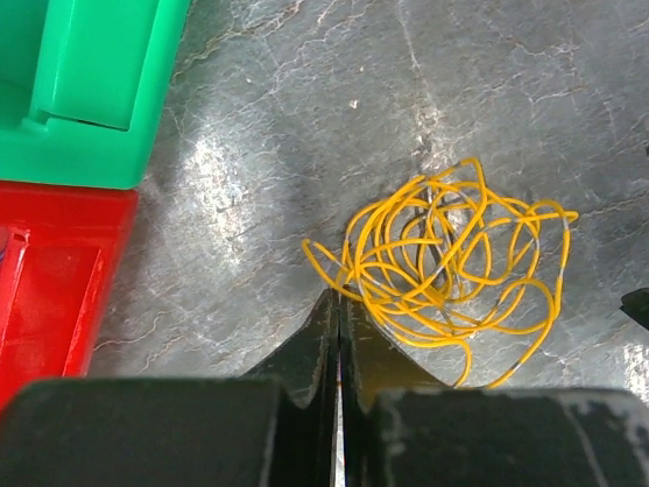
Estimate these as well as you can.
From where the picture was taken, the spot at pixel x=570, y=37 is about 141 millimetres away.
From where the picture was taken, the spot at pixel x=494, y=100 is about 146 millimetres away.
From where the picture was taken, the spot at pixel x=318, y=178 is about 153 millimetres away.
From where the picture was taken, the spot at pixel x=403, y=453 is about 31 millimetres away.
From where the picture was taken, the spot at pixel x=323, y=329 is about 108 millimetres away.
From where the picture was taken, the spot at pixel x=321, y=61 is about 142 millimetres away.
